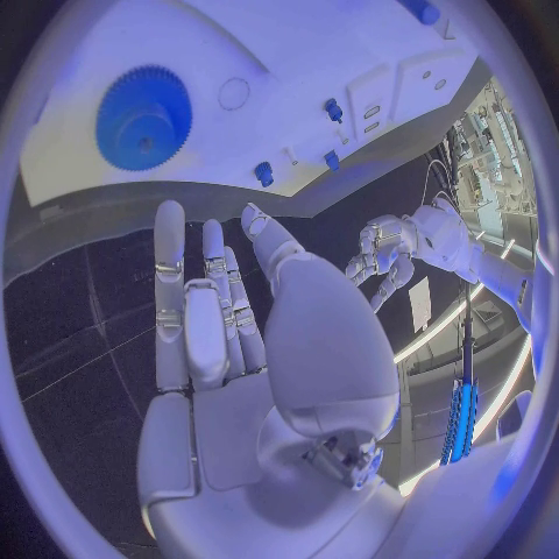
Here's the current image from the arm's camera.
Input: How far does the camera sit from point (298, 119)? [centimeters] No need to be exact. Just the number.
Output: 13
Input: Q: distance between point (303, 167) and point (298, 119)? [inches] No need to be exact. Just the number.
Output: 4
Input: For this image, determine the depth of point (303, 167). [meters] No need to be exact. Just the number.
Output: 0.24
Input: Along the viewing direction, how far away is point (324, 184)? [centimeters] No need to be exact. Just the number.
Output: 37
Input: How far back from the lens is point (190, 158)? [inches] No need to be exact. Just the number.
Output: 5
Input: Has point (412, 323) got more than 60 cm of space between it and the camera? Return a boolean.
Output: true
